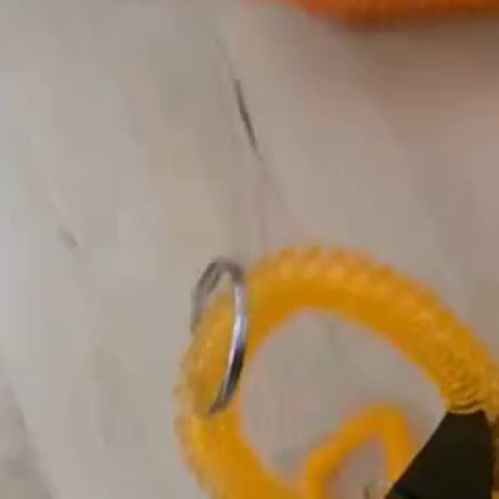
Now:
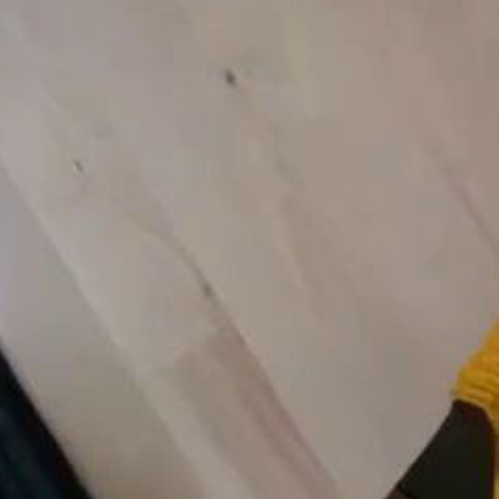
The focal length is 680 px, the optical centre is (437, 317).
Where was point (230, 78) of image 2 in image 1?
[71, 240]
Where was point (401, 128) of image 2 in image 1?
[202, 310]
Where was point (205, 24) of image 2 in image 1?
[53, 186]
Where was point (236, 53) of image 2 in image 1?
[75, 217]
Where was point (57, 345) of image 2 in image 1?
out of view
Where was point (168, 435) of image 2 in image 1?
out of view
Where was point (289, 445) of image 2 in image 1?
out of view
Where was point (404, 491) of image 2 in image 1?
on the gripper
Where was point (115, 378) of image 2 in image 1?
out of view
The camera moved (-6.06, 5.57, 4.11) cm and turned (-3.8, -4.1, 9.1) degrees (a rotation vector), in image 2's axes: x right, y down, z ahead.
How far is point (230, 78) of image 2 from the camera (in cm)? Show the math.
Same point in image 1: (71, 240)
Lens distortion: small
With the camera's turn undone = (71, 240) rotated by (3.8, 4.1, -9.1) degrees = (118, 251)
Parallax in y = 251 − 78 = 173 px
Pixels from centre = 251 − 317 = -66 px
Depth = (focal length × move down − pixels from centre × move ahead) ÷ parallax = (680 × 5.57 − (-66) × 4.11) ÷ 173 = (3787.6 − (-271.26)) ÷ 173 = 4058.86 ÷ 173 = 23.5 cm
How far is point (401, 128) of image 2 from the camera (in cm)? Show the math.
Same point in image 1: (202, 310)
Lens distortion: small
With the camera's turn undone = (202, 310) rotated by (3.8, 4.1, -9.1) degrees = (253, 298)
Parallax in y = 298 − 128 = 170 px
Pixels from centre = 298 − 317 = -19 px
Depth = (focal length × move down − pixels from centre × move ahead) ÷ parallax = (680 × 5.57 − (-19) × 4.11) ÷ 170 = (3787.6 − (-78.09)) ÷ 170 = 3865.69 ÷ 170 = 22.7 cm
